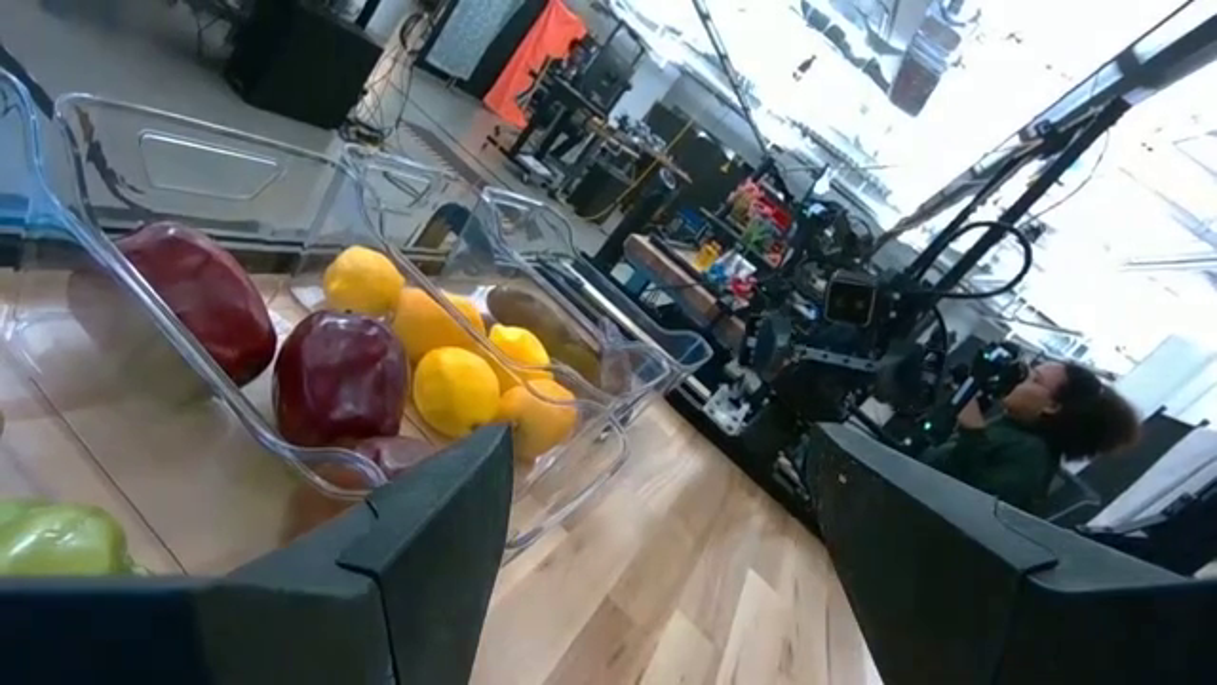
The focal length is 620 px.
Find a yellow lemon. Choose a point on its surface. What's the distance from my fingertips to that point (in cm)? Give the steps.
Where the fingertips would meet: at (669, 455), depth ≈ 11.0 cm
Yellow lemon: at (362, 278), depth ≈ 41.8 cm
Ahead = object depth − fingertip depth = 41.8 − 11.0 = 30.8 cm
Right of the fingertips ≈ -18.0 cm
Down from the fingertips ≈ -6.6 cm
Straight-line distance = √(ahead² + right² + down²) = √(30.8² + (-18.0)² + (-6.6)²) = 36.3 cm
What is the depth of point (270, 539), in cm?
26.6
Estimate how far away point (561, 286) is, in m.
0.803
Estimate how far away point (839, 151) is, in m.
4.934
